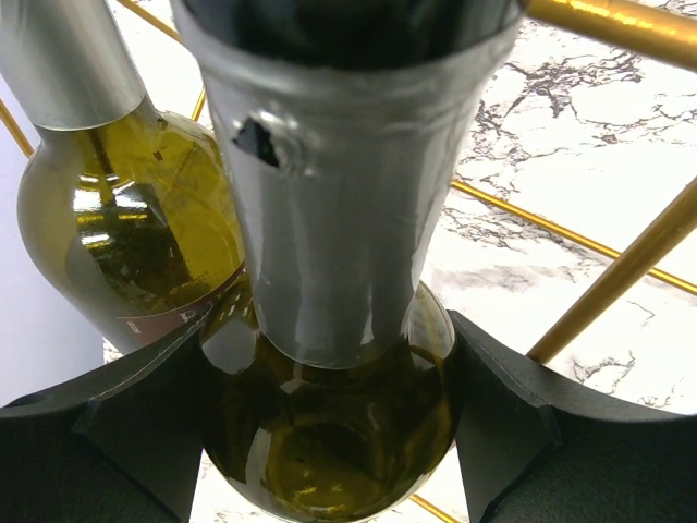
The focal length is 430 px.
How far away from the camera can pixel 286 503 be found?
0.101m

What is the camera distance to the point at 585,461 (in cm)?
5.7

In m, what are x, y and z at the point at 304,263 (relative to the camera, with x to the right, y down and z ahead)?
(-0.008, -0.001, 0.072)

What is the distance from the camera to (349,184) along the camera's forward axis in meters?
0.059

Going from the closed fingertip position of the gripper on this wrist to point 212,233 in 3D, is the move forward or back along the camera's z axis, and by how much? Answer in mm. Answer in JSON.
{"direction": "back", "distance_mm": 25}

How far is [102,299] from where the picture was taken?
123 mm

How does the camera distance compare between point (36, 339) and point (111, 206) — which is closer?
point (111, 206)

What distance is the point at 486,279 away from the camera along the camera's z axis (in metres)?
0.256

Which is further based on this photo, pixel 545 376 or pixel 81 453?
pixel 545 376

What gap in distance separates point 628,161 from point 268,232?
0.768 ft

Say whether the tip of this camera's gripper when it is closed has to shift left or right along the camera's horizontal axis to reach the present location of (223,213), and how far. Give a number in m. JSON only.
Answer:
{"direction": "left", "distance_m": 0.031}

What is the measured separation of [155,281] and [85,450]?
6.0 centimetres

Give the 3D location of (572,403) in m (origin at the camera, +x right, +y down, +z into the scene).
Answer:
(0.037, 0.023, 0.070)

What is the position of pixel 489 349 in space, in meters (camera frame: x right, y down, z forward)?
(0.034, 0.020, 0.106)

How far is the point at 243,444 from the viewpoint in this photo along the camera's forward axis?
0.337ft

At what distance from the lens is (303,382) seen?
0.097 meters

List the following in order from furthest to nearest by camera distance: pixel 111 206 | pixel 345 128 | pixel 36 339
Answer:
pixel 36 339 → pixel 111 206 → pixel 345 128

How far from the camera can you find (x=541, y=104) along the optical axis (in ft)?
0.793

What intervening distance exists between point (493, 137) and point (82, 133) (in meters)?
0.216

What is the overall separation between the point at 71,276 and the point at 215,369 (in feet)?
0.168

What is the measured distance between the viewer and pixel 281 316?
86 millimetres

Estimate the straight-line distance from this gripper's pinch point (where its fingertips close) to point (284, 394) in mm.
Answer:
53

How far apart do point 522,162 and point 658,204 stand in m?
0.073

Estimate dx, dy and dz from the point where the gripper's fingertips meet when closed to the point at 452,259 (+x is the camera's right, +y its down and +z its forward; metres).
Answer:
(0.068, -0.023, 0.113)

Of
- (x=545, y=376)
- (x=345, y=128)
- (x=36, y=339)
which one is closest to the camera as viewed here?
(x=345, y=128)

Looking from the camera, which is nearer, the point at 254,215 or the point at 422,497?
the point at 254,215

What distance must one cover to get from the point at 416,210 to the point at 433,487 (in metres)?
0.257
